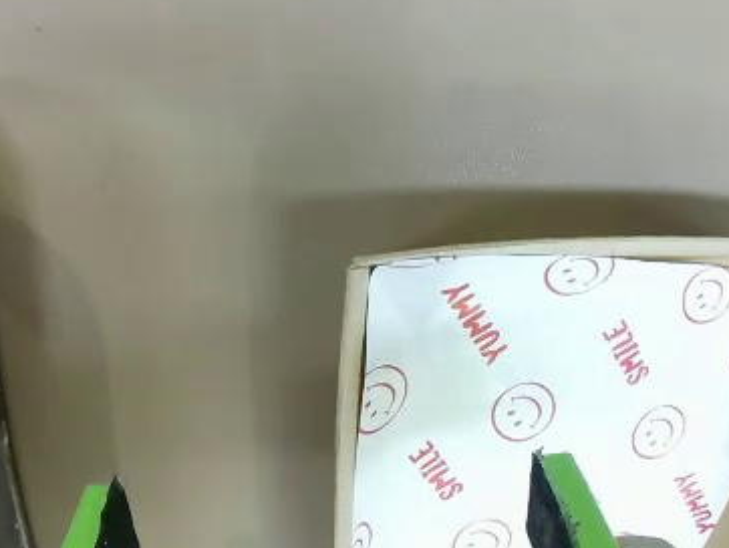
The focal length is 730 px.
Prompt: Would you say the empty paper-lined box at (572, 405) is behind the spot at (41, 89), depth-wise, from the camera's view?
Response: yes

Prompt: Work out how far the spot at (655, 87) is from the camera's viewpoint. Measure in centimetres.
Response: 16.9 cm

Prompt: Is the gap between the camera and the spot at (97, 309) smaller than 11 cm?
Response: no

Prompt: How far into the scene is the spot at (45, 238), counting from the camera (centimetres)?
Response: 16.2 cm

Prompt: does the spot at (381, 498) exceed 36 cm in distance from the camera
Response: no

